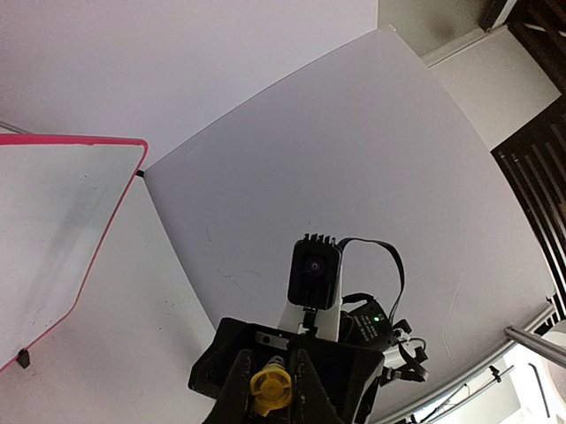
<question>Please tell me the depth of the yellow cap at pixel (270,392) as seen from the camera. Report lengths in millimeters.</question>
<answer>82 mm</answer>
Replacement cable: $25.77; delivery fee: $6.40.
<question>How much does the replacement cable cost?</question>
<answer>The replacement cable costs $25.77.</answer>
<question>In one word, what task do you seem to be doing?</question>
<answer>Holding</answer>
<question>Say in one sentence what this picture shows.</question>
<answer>A dark gripper with a yellow item between its fingers is seen in front of pale panels, with a black device and wires just behind it.</answer>
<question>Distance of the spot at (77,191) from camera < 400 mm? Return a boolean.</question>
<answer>true</answer>
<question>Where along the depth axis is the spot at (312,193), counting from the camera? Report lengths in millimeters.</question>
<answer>836 mm</answer>
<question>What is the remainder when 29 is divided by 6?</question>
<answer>The remainder is 5.</answer>
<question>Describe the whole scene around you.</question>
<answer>Large pale panels fill most of the view, with a white panel edged in pink on the left. At the bottom, a dark gripper holds a small yellow object, and behind it is a black camera-like device with cables. Dark slats and metal rails show along the right side.</answer>
